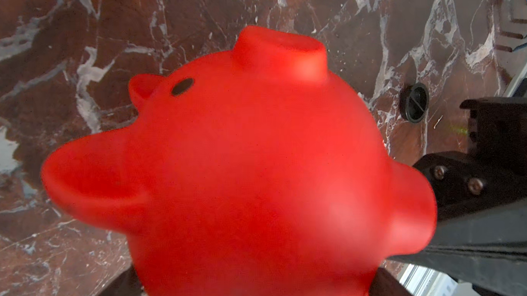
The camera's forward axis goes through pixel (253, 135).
**Question:** How is the red piggy bank positioned relative to the gripper's fingertips? Answer with x, y, z in centimeters, where the camera axes are x right, y down, z forward.
**Answer:** 0.0, -3.8, -2.9

**Question:** Please provide the x, y, z coordinates, in centimeters, of the black round disc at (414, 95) in a frame centered at the closed fingertips of the gripper and aligned with the camera (x right, y down, z forward).
**Answer:** 15.0, -8.6, 14.4

